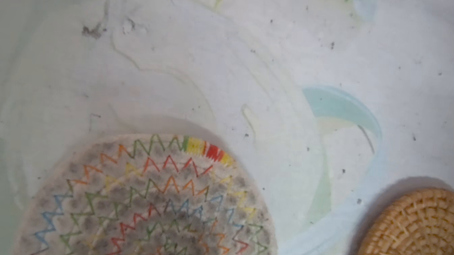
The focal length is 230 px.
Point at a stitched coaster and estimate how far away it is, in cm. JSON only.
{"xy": [149, 203], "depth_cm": 9.1}
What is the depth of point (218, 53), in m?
0.104
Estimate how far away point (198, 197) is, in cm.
9.4
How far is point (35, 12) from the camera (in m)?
0.087
